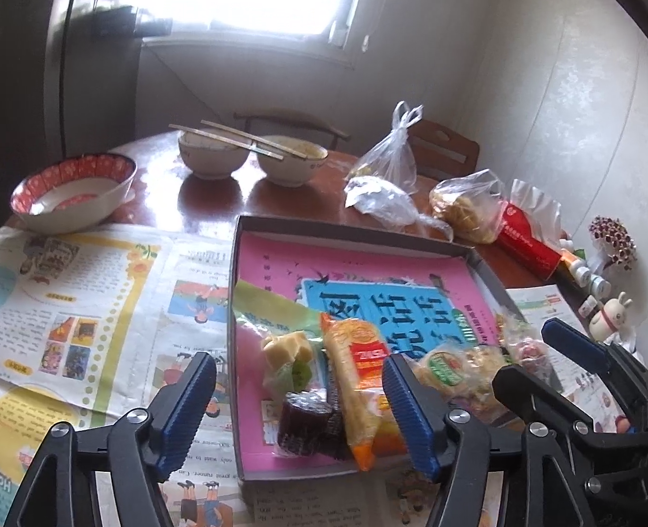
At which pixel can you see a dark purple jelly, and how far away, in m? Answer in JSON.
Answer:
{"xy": [303, 423], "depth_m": 0.131}

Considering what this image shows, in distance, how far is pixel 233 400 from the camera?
135 millimetres

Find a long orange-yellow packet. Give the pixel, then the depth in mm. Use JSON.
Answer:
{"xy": [355, 383], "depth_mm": 144}

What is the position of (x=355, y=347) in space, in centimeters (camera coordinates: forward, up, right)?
(16.7, -4.9, 1.9)

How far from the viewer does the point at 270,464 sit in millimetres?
129

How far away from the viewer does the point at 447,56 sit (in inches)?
41.62

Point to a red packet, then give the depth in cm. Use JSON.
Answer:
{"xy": [525, 241], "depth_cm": 48.4}

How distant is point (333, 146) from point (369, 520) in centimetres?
126.1

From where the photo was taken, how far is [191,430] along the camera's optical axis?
76 millimetres

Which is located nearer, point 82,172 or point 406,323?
point 406,323

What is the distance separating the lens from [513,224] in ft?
1.618

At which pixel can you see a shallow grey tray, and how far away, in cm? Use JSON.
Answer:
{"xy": [345, 232], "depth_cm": 31.0}

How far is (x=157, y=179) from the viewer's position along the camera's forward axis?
37.0cm

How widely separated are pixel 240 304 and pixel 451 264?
0.276 meters

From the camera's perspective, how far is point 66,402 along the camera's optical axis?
116mm

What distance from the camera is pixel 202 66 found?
3.028ft

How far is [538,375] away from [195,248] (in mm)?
351

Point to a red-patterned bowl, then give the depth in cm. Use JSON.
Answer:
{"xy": [72, 194], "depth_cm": 27.5}

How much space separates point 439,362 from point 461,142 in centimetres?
130.1

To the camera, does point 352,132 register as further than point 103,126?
Yes

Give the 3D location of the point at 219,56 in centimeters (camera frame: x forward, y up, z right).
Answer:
(91.7, 85.9, -40.6)

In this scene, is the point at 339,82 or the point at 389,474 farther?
the point at 339,82
